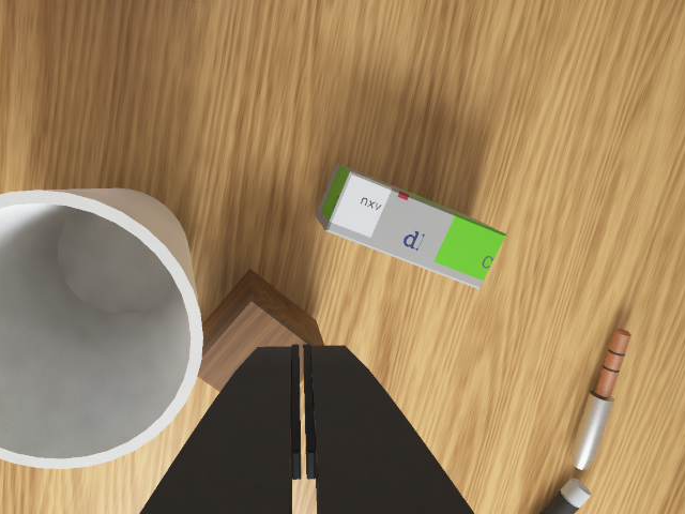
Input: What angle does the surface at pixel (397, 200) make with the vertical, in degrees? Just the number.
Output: 90
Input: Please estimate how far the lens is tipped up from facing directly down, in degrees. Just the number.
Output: 18
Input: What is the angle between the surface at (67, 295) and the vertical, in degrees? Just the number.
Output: 9
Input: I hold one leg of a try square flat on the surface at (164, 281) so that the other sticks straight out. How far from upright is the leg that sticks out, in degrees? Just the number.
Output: 0
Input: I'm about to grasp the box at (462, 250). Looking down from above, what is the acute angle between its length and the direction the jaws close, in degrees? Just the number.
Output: 23
